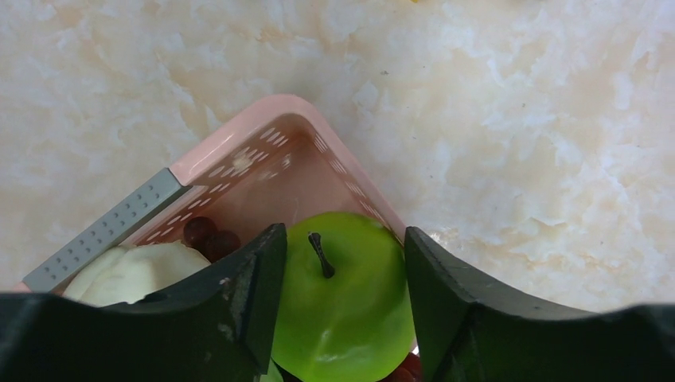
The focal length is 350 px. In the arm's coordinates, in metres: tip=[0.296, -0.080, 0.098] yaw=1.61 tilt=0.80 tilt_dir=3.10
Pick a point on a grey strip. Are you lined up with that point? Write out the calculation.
Grey strip: at (162, 190)
Spot straight below the gripper: (343, 235)
Offset right in the picture: about -0.075 m
Offset up in the picture: about 0.019 m
Picture right, in the arm's axes = (cos(yaw), sin(yaw)) = (cos(1.61), sin(1.61)) = (-0.039, 0.999)
Picture up, in the arm's axes = (-sin(yaw), cos(yaw)) = (-0.999, -0.039)
Move = offset right * picture right + offset up * picture up = -0.075 * (-0.039, 0.999) + 0.019 * (-0.999, -0.039) = (-0.016, -0.076) m
New position = tip + move = (0.296, -0.080) + (-0.016, -0.076) = (0.280, -0.156) m
Distance to move = sqrt((-0.016)^2 + (-0.076)^2) = 0.078 m
Lined up (within 0.02 m)? 0.078 >= 0.02, so no
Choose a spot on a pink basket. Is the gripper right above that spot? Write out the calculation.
Pink basket: at (273, 171)
Spot straight below the gripper: (343, 235)
Offset right in the picture: about -0.040 m
Offset up in the picture: about 0.027 m
Picture right, in the arm's axes = (cos(yaw), sin(yaw)) = (cos(1.61), sin(1.61)) = (-0.039, 0.999)
Picture up, in the arm's axes = (-sin(yaw), cos(yaw)) = (-0.999, -0.039)
Move = offset right * picture right + offset up * picture up = -0.040 * (-0.039, 0.999) + 0.027 * (-0.999, -0.039) = (-0.025, -0.041) m
New position = tip + move = (0.296, -0.080) + (-0.025, -0.041) = (0.271, -0.121) m
Distance to move = sqrt((-0.025)^2 + (-0.041)^2) = 0.048 m
Lined up (within 0.02 m)? 0.048 >= 0.02, so no
